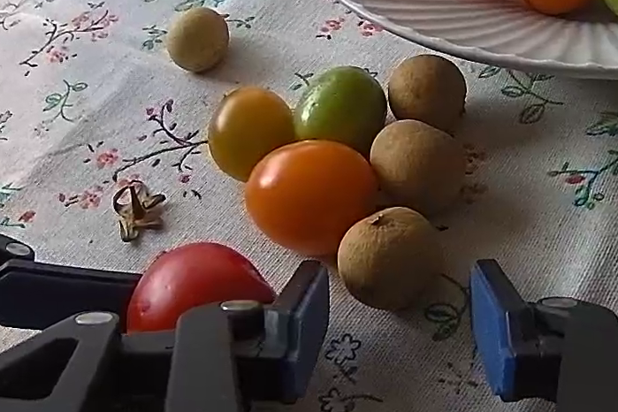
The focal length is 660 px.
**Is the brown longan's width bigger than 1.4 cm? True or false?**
true

